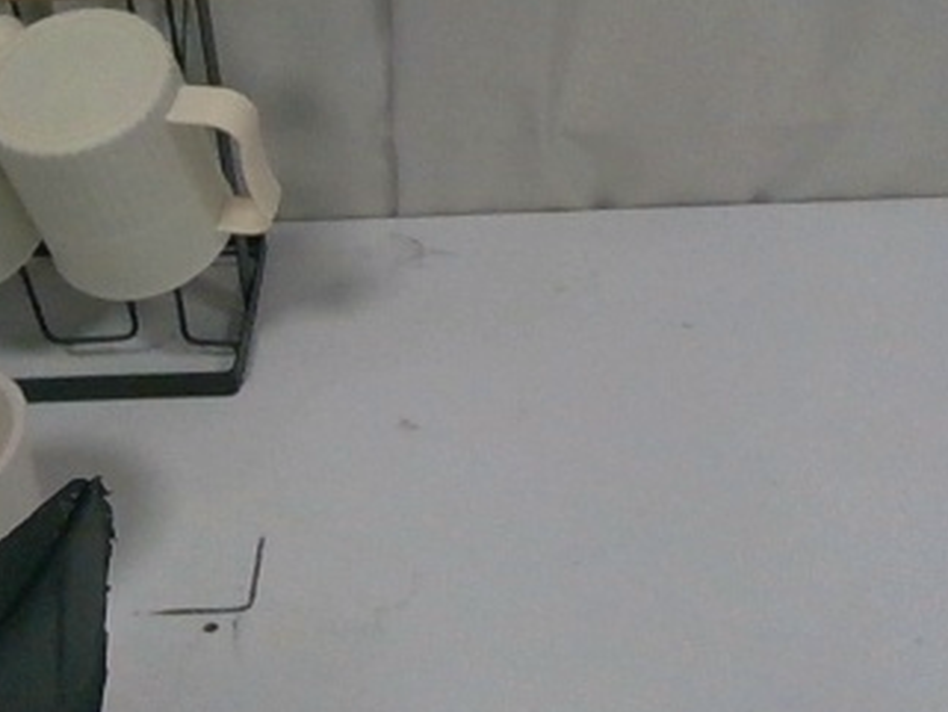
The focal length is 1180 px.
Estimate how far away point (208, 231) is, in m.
0.486
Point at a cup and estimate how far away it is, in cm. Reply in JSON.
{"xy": [101, 134], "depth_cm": 42.4}
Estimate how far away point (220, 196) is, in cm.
48.5
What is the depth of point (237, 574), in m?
0.436
